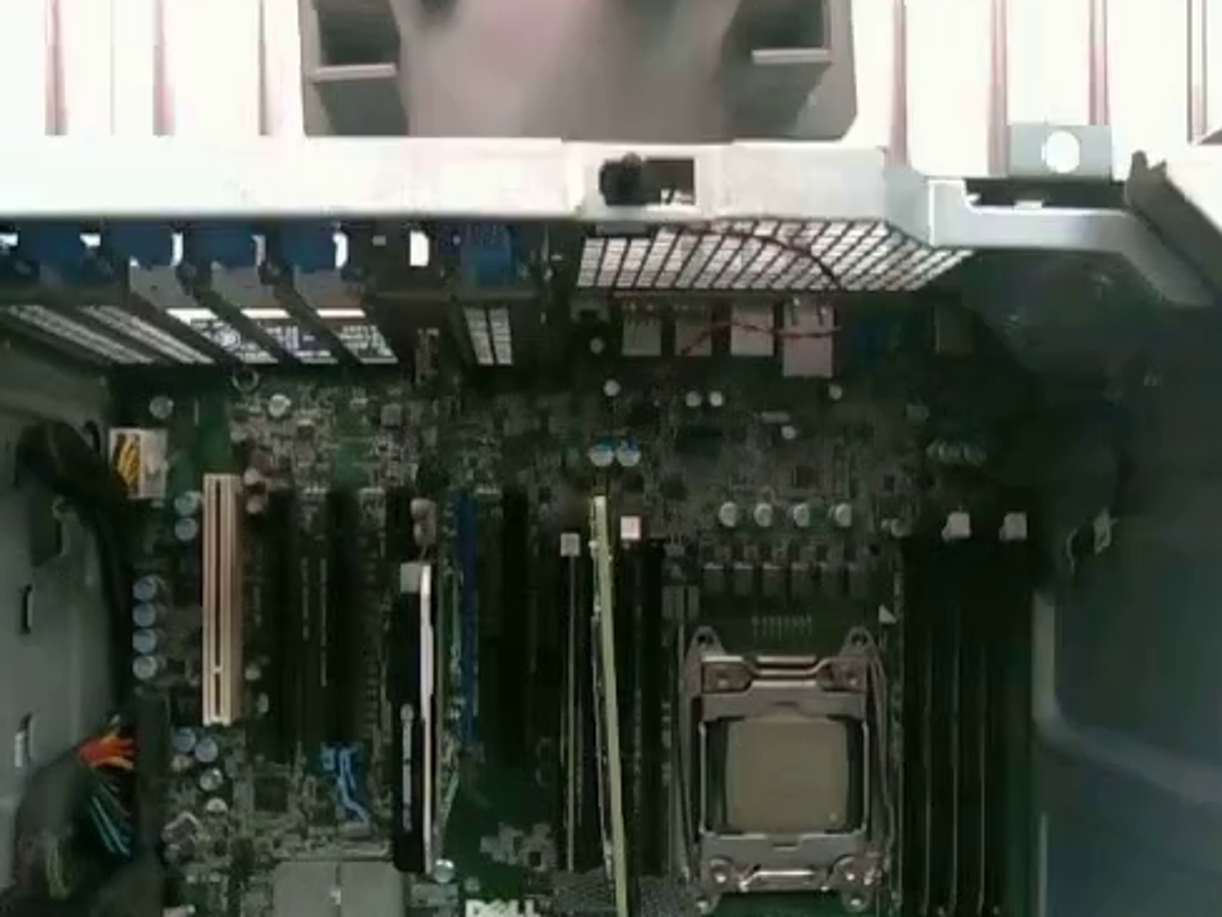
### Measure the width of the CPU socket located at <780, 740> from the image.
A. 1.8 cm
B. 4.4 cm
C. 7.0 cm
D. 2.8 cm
C

